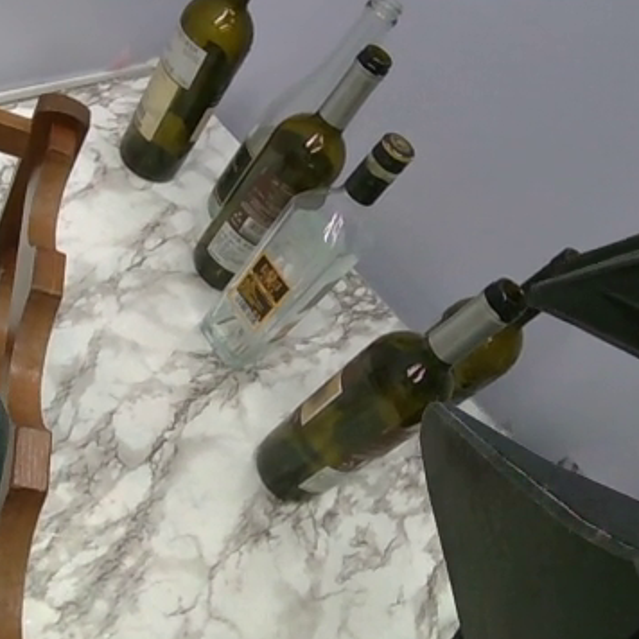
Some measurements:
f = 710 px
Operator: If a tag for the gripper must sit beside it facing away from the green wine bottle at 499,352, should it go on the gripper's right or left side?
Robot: Left
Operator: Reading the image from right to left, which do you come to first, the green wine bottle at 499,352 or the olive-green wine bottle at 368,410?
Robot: The green wine bottle
